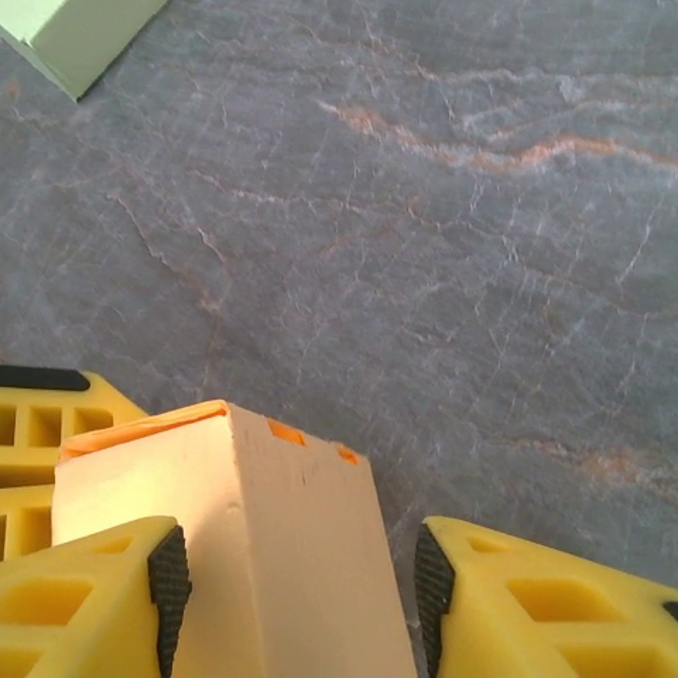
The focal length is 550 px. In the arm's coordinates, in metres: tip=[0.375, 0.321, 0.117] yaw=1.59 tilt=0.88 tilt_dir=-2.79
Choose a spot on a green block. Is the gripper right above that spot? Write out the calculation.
Green block: pixel (71, 38)
Going straight down, the gripper lands at: (394, 541)
Error right in the picture ≈ -0.153 m
Error up in the picture ≈ 0.248 m
Picture right, in the arm's axes = (cos(yaw), sin(yaw)) = (cos(1.59), sin(1.59)) = (-0.019, 1.000)
Picture up, in the arm's axes = (-sin(yaw), cos(yaw)) = (-1.000, -0.019)
Move = error right * picture right + error up * picture up = -0.153 * (-0.019, 1.000) + 0.248 * (-1.000, -0.019) = (-0.245, -0.158) m
New position = tip + move = (0.375, 0.321) + (-0.245, -0.158) = (0.130, 0.163) m
Length of the move = sqrt((-0.245)^2 + (-0.158)^2) = 0.292 m
Lined up (within 0.02 m)? 0.292 >= 0.02, so no
